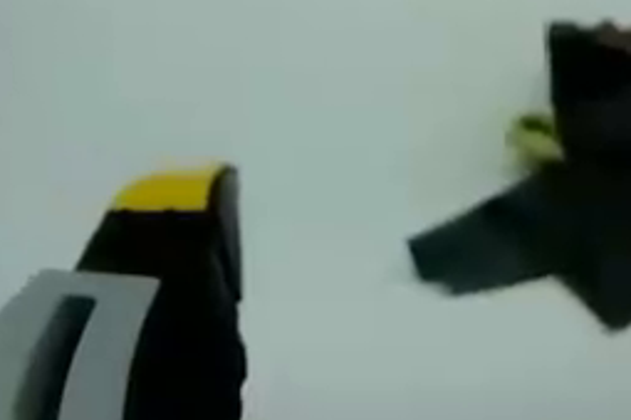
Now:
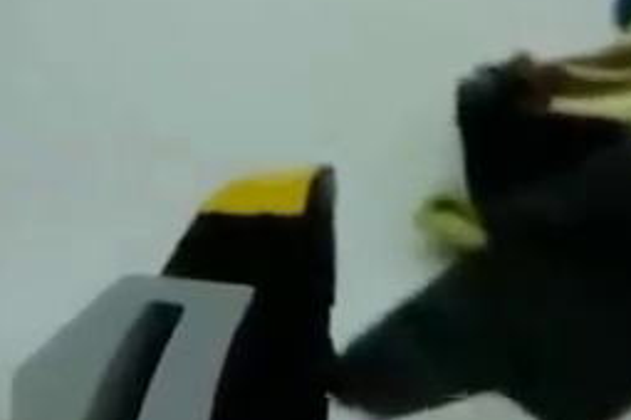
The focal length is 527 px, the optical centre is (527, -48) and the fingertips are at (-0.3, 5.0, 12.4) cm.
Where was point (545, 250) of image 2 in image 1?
[612, 167]
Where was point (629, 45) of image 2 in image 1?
out of view
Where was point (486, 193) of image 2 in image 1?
[566, 116]
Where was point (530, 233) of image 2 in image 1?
[603, 151]
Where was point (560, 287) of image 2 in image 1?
[621, 194]
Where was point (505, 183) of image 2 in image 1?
[582, 103]
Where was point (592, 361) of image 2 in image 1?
out of view
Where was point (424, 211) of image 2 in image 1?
[515, 129]
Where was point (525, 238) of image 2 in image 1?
[598, 155]
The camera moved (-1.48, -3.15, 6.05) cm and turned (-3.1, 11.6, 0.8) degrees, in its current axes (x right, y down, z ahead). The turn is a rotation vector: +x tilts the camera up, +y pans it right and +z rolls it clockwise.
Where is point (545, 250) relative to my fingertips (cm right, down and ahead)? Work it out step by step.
In image 1: (612, 167)
Lens distortion: too large to triangulate
Depth: about 18.6 cm
Right of the camera: about 0.7 cm
Down from the camera: about 11.9 cm
Offset = (right, down, depth) - fingertips = (0.7, 11.9, 18.6) - (-0.3, 5.0, 12.4) = (1.0, 6.9, 6.2) cm
If I closed now, would that point be between the fingertips? no
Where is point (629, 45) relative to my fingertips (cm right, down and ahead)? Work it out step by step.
In image 1: out of view, so can't triangulate
Depth: about 30.8 cm
Right of the camera: about 6.1 cm
Down from the camera: about 5.6 cm
Offset = (right, down, depth) - fingertips = (6.1, 5.6, 30.8) - (-0.3, 5.0, 12.4) = (6.4, 0.6, 18.4) cm
If I closed now, would that point be between the fingertips? no
